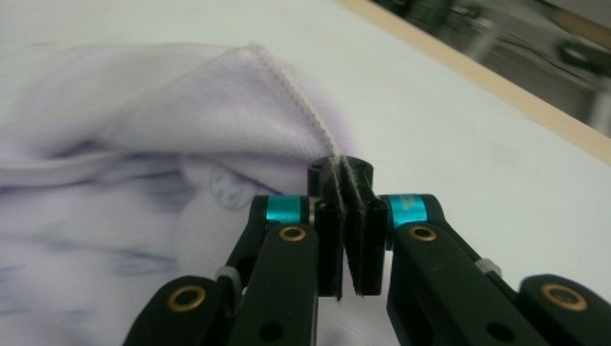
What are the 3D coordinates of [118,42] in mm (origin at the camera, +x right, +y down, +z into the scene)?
(-143, -100, 238)

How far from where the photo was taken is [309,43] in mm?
273

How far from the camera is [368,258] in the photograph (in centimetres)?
8.4

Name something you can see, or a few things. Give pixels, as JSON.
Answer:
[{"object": "cloth", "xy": [303, 108]}]

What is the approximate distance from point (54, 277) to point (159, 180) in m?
0.063

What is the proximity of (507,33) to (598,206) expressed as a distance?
6.302 ft

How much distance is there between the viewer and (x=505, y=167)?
22.1cm

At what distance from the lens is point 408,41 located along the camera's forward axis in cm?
30.6

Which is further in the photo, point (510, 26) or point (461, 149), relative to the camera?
point (510, 26)

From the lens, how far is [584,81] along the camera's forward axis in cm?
153.2

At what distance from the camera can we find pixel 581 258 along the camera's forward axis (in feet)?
0.613

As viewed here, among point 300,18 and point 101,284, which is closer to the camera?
point 101,284

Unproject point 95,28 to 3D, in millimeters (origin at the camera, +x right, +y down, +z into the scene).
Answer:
(-164, -113, 244)

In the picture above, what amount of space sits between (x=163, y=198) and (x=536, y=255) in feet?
0.711

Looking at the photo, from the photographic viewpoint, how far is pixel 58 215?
0.157m

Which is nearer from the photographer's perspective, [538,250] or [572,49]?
[538,250]

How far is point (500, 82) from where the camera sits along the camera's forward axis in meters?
0.304

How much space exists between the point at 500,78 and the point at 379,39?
0.435 ft
